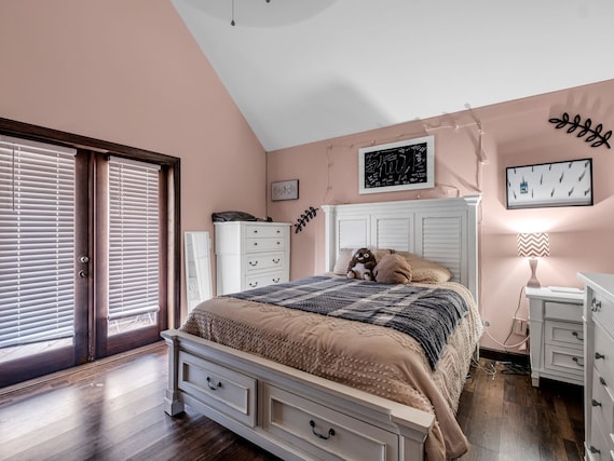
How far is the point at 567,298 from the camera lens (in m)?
2.17

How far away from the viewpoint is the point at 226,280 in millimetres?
3550

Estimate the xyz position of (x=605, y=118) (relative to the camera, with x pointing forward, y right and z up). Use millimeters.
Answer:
(2431, 2345, 882)

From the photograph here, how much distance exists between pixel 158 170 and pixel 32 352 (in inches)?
75.1

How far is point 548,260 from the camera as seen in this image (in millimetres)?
2599

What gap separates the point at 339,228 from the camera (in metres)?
3.62

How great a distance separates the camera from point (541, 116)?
8.69 feet

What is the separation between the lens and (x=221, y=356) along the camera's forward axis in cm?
166

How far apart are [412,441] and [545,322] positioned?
185cm

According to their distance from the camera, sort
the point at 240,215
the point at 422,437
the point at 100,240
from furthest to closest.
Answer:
the point at 240,215 → the point at 100,240 → the point at 422,437

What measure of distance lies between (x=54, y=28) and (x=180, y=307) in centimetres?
268

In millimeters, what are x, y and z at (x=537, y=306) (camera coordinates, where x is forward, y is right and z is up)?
(2293, 1717, -562)

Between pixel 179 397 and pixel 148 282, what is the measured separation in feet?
5.08

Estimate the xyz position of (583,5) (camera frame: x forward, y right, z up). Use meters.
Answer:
(2.10, 1.88, 1.53)

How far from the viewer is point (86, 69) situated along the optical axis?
2529 millimetres

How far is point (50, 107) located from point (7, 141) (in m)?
0.40

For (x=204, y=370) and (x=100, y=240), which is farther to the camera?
(x=100, y=240)

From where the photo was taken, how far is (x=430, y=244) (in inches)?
120

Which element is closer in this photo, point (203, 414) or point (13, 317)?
point (203, 414)

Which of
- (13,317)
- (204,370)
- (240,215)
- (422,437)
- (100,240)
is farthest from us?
(240,215)

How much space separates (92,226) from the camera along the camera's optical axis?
269cm

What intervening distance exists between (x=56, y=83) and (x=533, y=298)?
160 inches

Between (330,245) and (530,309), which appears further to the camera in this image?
(330,245)
